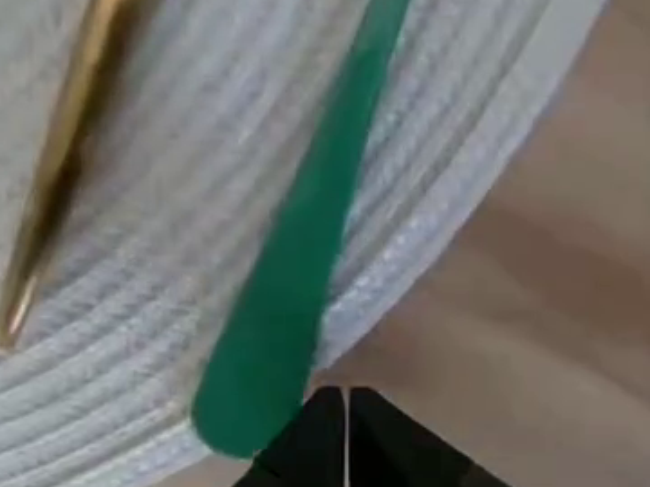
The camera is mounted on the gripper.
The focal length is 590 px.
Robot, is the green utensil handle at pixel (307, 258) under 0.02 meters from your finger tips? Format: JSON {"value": false}
